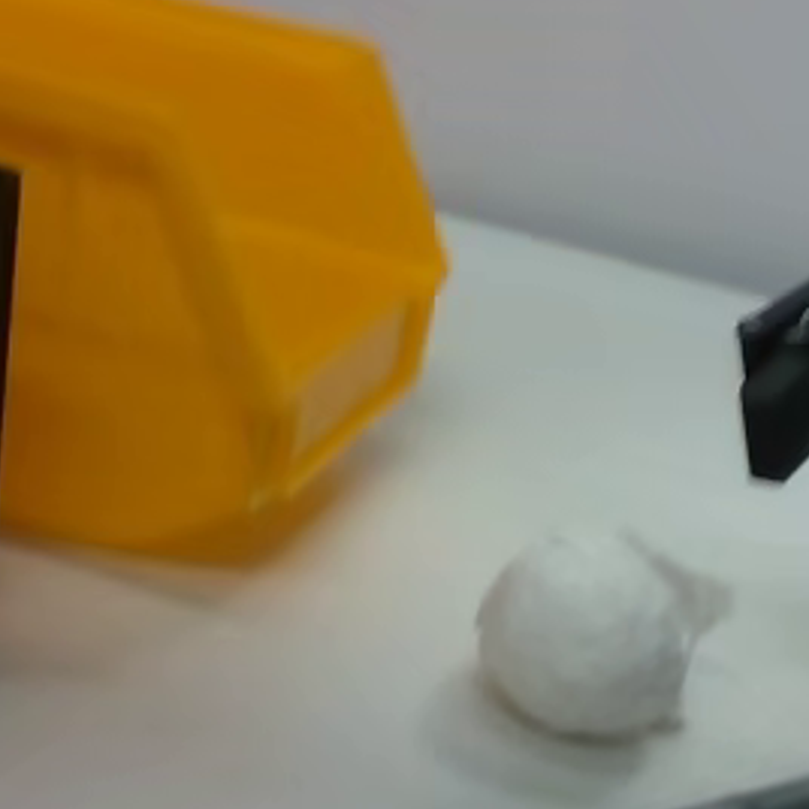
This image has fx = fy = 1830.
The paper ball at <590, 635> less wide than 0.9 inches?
No
